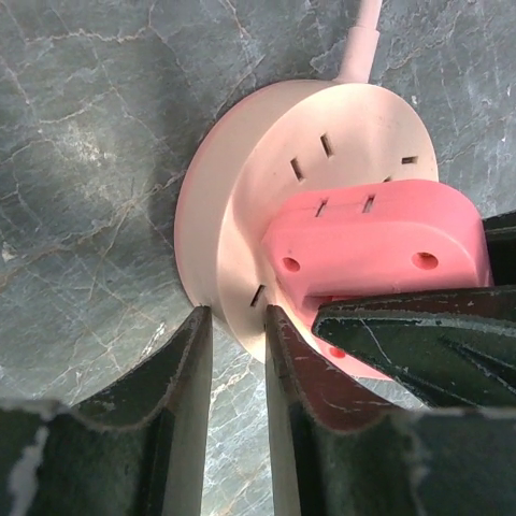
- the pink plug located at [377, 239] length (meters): 0.053
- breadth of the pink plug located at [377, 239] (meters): 0.028
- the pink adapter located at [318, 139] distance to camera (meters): 0.139
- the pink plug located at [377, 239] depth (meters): 0.108
